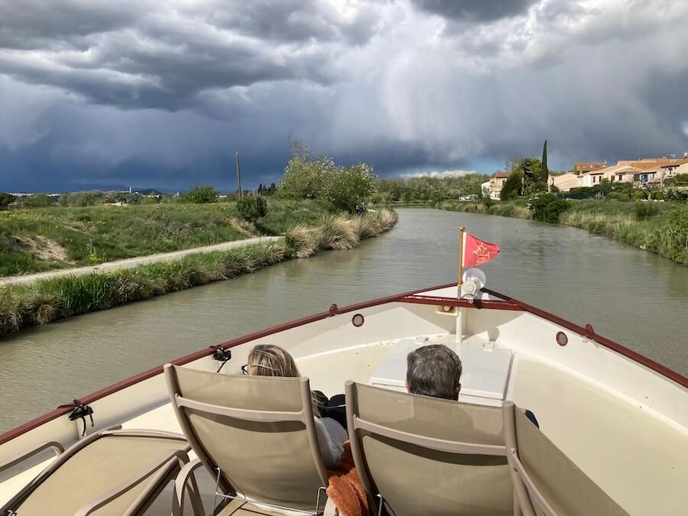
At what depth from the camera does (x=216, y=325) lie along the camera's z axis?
10141 millimetres

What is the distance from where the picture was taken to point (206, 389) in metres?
1.95

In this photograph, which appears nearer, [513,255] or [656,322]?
[656,322]

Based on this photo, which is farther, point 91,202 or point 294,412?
point 91,202

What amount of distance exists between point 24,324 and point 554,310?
10.6 metres

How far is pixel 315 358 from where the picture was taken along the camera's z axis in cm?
455

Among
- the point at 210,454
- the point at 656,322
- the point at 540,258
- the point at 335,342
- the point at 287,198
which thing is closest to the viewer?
the point at 210,454

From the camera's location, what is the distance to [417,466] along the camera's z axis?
1724mm

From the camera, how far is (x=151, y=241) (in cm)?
1848

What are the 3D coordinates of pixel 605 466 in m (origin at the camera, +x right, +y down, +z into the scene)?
(1.50, 1.20, 3.02)

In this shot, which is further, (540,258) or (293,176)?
(293,176)

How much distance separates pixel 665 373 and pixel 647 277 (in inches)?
553

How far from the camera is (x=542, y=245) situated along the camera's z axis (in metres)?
24.0

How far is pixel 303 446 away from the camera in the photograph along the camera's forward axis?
6.26ft

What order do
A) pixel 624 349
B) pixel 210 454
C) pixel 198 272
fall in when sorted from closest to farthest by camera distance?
pixel 210 454, pixel 624 349, pixel 198 272

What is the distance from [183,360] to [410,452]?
2.10 meters

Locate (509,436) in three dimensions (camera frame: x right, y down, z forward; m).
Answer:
(0.46, 0.50, 1.47)

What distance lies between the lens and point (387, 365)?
11.9 ft

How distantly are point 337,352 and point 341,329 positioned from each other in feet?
0.73

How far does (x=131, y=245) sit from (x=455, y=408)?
17.5m

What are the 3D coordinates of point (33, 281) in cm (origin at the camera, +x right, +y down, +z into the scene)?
(-642, 49, 1085)

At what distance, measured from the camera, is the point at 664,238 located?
64.7 ft

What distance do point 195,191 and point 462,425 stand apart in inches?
1410
